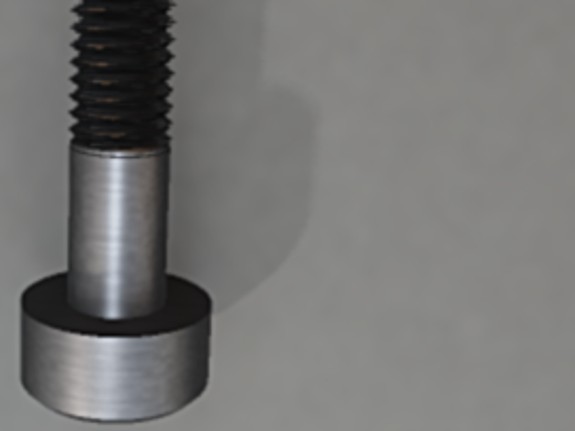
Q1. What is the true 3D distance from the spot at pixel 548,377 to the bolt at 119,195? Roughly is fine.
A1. About 10 centimetres

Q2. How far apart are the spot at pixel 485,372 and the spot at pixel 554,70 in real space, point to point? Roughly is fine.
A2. About 7 centimetres

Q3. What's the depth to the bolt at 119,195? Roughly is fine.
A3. About 18 centimetres

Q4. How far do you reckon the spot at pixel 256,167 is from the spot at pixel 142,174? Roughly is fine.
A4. About 3 centimetres

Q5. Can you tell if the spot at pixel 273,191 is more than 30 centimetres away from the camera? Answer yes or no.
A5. No

